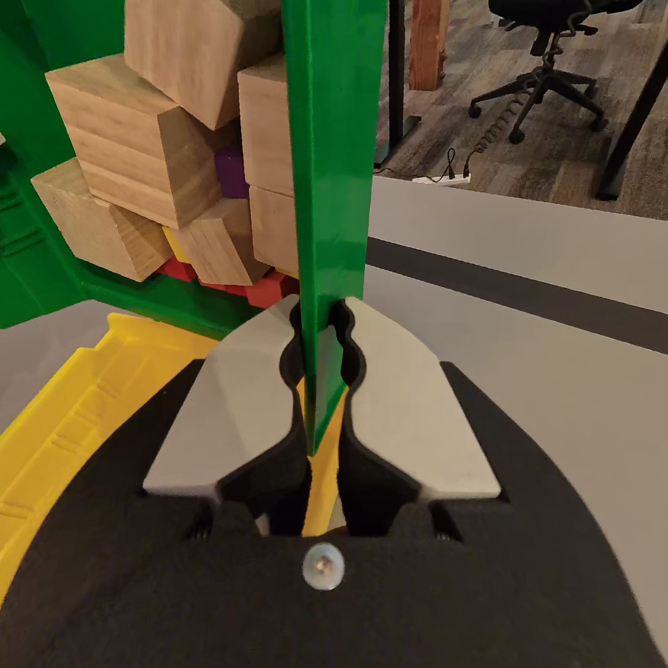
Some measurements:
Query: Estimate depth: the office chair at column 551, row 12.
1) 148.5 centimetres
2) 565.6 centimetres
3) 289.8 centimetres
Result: 1
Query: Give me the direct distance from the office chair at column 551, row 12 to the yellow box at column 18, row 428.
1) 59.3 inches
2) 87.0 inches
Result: 2
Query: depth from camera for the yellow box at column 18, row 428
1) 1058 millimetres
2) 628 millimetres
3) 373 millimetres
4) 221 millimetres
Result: 4
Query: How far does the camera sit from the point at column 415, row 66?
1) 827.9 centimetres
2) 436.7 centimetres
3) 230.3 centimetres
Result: 3
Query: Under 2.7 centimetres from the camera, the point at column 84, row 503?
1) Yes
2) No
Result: 2
